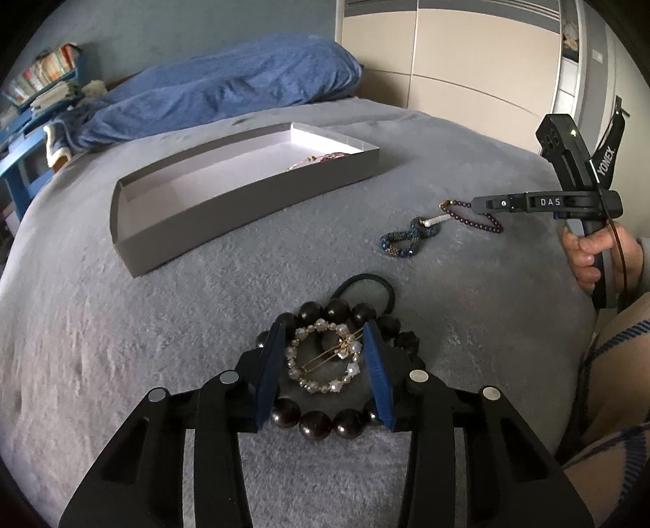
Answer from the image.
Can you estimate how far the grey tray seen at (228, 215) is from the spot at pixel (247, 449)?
16.7cm.
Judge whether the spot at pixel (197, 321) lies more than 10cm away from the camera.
Yes.
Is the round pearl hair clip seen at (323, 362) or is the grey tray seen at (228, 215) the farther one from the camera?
The grey tray.
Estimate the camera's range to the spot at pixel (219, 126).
54.3cm.
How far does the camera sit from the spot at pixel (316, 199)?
24.4cm.
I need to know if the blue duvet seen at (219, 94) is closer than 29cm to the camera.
No.
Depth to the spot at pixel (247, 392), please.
7.0cm.
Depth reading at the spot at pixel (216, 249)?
18.6cm.
